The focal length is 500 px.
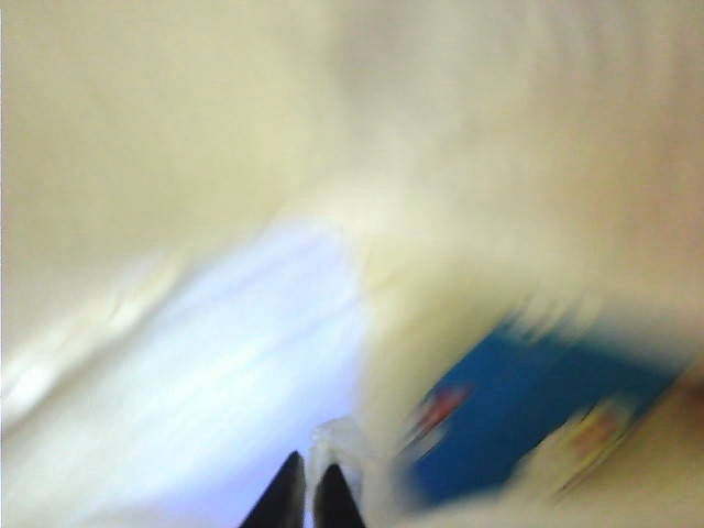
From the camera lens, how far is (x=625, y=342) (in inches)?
8.68

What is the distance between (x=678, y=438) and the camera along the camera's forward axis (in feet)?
0.659

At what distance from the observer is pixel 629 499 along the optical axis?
19.4 cm

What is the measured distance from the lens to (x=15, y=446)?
0.242 meters

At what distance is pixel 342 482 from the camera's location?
8.6cm

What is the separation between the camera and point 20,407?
25.1cm

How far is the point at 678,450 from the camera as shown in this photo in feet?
0.653
